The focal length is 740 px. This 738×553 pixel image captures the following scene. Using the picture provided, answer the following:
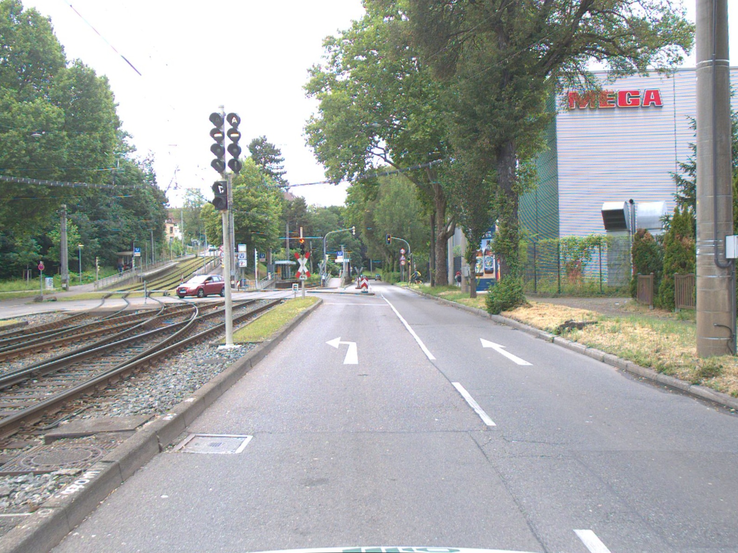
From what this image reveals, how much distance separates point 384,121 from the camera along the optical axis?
4656 cm

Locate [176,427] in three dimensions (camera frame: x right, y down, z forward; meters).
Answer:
(-1.80, 1.35, 6.96)

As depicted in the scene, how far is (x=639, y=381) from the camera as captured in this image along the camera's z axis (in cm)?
1082

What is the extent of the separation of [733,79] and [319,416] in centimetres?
811

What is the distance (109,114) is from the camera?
57.9 m

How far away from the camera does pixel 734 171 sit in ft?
36.9

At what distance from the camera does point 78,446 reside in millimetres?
6258

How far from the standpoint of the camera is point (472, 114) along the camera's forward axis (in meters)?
24.9

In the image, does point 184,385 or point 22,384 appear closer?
point 184,385

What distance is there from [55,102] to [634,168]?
39.4 meters

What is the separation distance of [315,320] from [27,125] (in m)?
34.0

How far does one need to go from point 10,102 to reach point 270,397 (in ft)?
158

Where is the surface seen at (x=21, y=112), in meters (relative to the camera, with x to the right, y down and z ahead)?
(-23.05, -10.41, 49.21)

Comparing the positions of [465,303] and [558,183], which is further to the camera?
[558,183]

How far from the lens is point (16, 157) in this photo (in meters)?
48.1

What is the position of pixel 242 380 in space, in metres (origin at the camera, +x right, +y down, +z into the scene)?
(-1.81, 1.42, 10.63)

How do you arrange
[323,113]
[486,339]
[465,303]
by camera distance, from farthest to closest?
[323,113] → [465,303] → [486,339]

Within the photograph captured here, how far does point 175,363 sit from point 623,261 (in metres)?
27.2

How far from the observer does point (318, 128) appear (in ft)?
148

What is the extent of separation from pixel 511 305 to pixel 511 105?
6.23 m

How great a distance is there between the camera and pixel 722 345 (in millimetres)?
11173

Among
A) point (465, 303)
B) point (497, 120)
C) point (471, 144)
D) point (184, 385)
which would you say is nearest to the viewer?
point (184, 385)

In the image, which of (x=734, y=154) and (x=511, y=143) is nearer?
(x=734, y=154)
